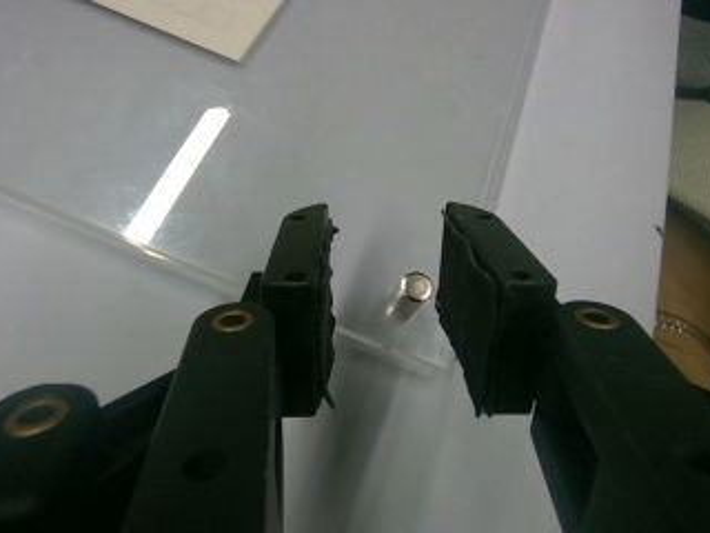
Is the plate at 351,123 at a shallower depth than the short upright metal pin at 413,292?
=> No
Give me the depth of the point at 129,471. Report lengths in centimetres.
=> 6.1 cm
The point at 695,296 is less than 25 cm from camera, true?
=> Yes
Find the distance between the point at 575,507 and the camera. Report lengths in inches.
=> 2.7 in
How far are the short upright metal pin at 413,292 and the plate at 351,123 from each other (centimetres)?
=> 6.0 cm
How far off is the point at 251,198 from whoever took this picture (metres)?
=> 0.136 m
